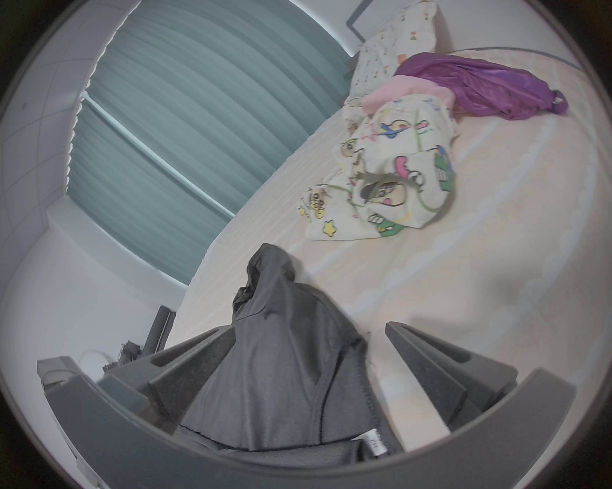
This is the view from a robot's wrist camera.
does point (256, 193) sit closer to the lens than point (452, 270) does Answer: No
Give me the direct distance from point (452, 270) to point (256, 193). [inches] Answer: 45.1 in
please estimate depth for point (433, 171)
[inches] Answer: 4.2 in
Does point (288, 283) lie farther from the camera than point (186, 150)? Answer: No
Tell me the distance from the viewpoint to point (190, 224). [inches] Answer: 62.2 in
